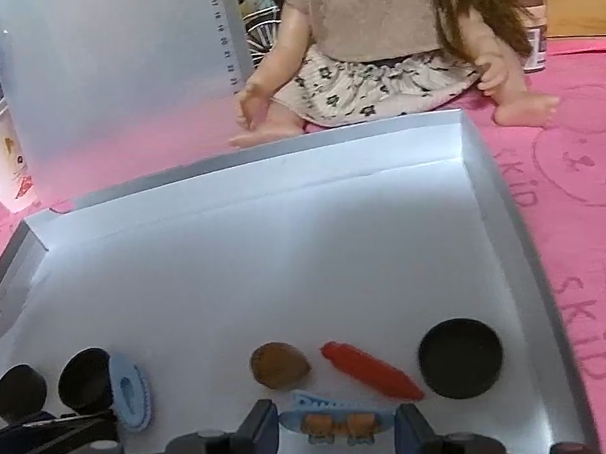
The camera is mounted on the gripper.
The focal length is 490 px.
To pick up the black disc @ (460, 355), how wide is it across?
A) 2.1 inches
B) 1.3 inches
B) 1.3 inches
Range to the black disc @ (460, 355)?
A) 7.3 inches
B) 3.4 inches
A) 7.3 inches
